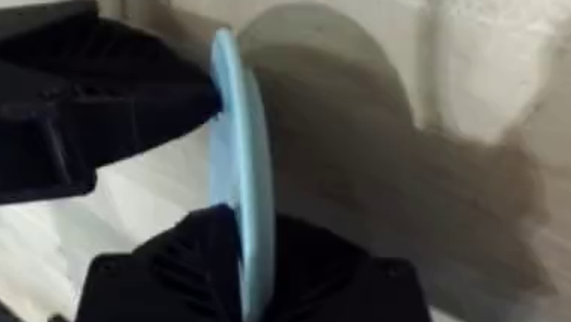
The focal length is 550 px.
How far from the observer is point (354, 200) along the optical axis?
0.208 m

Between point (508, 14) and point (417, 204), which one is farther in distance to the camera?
point (417, 204)

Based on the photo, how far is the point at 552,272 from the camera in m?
0.173

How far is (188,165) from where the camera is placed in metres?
0.261

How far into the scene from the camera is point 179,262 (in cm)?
14.9

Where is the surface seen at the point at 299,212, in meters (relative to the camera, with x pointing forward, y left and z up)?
(0.228, -0.006, -0.021)

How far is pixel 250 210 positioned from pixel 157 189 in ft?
0.480

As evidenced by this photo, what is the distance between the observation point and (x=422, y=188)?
18.8cm

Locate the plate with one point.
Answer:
(243,206)

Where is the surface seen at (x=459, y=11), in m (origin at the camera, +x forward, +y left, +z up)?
(0.157, -0.047, 0.041)

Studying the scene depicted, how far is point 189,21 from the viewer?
220mm

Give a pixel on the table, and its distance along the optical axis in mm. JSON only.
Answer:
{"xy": [543, 55], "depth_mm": 149}

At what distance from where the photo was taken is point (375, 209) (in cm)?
20.3

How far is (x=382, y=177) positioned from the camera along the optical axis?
0.196m

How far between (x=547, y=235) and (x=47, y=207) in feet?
1.077

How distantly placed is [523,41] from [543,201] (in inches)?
1.85

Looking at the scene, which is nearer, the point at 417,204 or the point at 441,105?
the point at 441,105

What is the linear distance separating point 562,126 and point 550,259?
43 mm

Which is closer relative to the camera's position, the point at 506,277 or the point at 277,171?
the point at 506,277
